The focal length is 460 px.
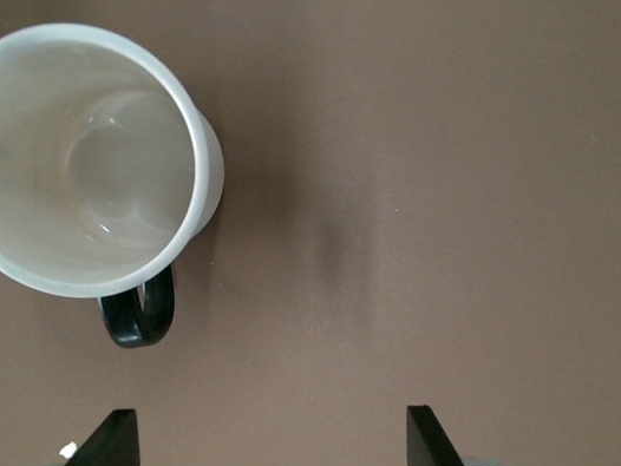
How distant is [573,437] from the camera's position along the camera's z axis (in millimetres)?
274

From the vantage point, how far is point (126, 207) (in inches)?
9.56

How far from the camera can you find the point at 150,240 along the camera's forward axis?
0.24m

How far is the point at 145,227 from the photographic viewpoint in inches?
9.56

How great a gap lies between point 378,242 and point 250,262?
72 mm

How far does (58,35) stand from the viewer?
0.543 ft

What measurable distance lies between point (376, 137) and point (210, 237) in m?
0.10

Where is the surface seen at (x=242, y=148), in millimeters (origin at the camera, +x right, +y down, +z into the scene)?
(-36, -45, 246)

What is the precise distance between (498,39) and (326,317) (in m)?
0.18

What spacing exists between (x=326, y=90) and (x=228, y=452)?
213 mm

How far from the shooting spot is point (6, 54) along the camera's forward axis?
0.534ft

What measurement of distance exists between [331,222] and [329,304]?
4.7 cm

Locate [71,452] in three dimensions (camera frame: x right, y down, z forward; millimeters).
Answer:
(-137, 126, 254)

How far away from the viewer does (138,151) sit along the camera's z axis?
243 millimetres

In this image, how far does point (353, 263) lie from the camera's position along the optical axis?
0.838 feet

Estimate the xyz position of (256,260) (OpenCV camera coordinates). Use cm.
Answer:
(-3.0, 1.5, 25.2)

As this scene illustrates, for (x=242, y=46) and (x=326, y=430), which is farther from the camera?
(x=326, y=430)

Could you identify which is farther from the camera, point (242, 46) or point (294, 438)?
point (294, 438)

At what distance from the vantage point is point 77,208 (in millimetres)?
240
